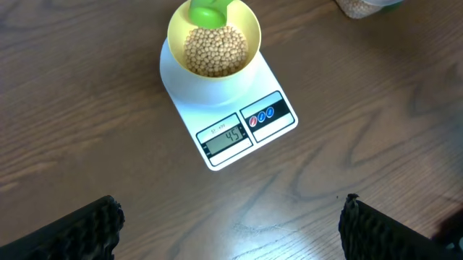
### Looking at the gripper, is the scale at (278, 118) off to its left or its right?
right

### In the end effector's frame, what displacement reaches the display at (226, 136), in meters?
left: 0.010, then down: 0.086, then forward: 0.233

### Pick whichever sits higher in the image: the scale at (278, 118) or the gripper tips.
the scale at (278, 118)

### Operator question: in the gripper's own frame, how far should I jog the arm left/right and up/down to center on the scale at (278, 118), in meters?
right: 0.068, then down: 0.066

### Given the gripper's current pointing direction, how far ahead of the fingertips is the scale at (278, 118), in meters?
0.251

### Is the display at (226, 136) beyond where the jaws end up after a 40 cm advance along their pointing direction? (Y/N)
N

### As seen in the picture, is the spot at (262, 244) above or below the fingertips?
below

